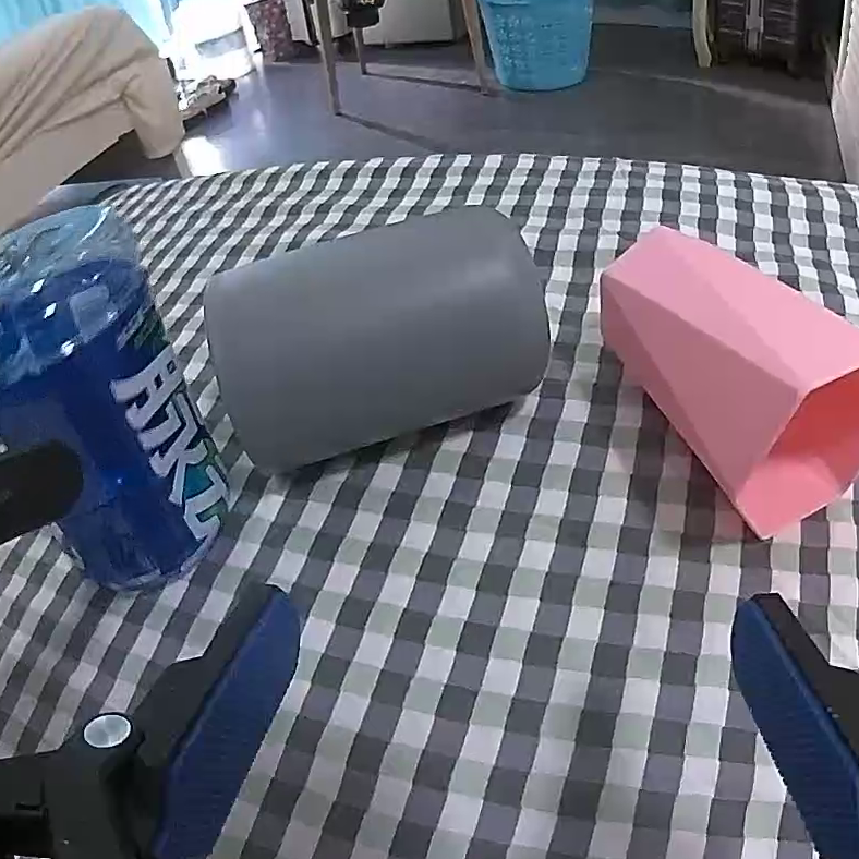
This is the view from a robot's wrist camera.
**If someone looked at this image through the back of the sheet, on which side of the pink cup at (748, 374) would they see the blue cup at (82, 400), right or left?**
right

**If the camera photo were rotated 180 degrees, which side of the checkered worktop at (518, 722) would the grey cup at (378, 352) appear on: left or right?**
right

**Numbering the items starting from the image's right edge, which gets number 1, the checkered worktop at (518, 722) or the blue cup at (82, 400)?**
the checkered worktop

